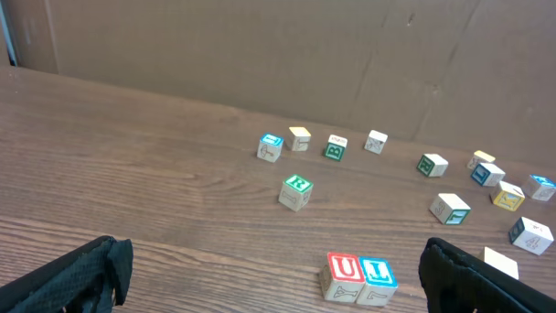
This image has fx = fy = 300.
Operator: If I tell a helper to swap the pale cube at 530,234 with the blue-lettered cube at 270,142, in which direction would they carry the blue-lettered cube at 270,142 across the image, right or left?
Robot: right
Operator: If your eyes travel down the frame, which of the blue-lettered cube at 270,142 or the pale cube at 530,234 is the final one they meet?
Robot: the pale cube
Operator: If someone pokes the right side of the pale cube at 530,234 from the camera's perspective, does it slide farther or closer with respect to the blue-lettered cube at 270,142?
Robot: closer
